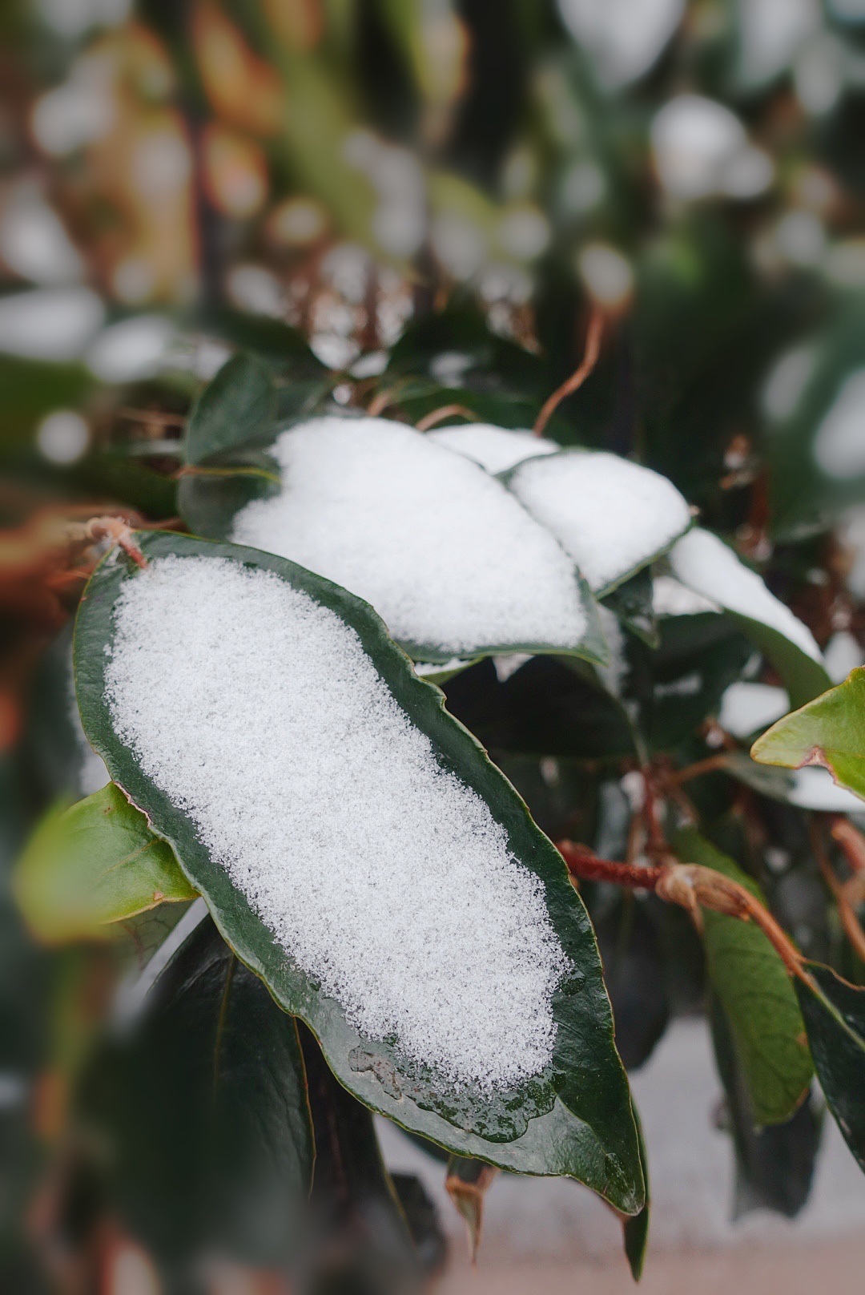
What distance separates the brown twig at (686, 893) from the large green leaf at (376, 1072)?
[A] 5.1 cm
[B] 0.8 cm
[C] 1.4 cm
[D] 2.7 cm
A

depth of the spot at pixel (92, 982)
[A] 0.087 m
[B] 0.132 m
B

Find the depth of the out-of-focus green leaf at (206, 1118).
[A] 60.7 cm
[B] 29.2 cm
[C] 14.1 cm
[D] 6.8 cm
C

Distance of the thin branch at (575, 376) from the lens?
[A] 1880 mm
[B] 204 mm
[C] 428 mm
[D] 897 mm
B

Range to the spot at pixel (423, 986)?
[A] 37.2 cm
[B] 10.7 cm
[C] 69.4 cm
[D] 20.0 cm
B

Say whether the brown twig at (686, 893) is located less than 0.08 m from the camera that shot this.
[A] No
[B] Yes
A

